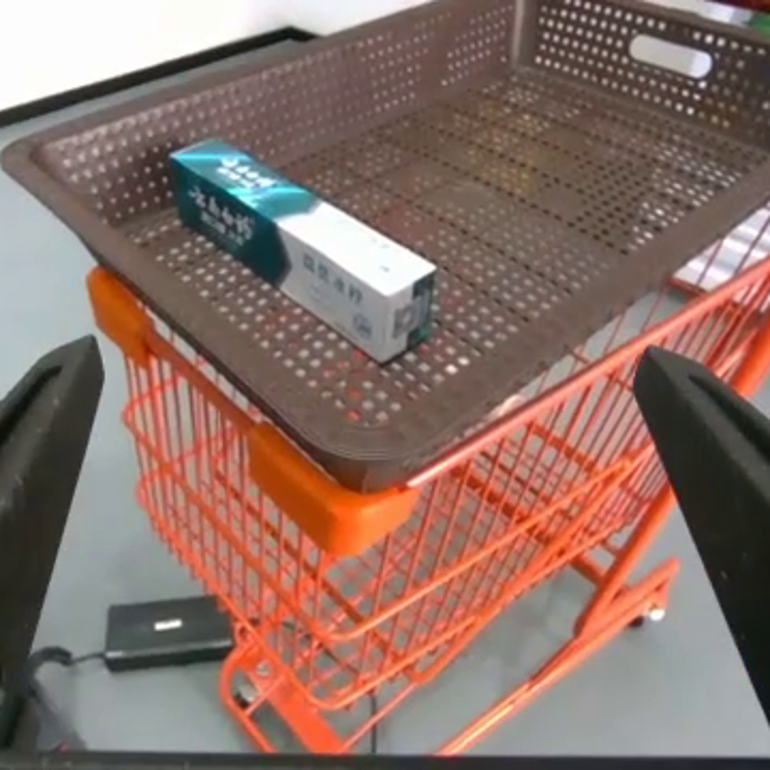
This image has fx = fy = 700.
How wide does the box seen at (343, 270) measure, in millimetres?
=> Around 63 millimetres across.
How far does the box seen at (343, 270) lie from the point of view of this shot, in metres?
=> The box seen at (343, 270) sits about 0.404 metres away.
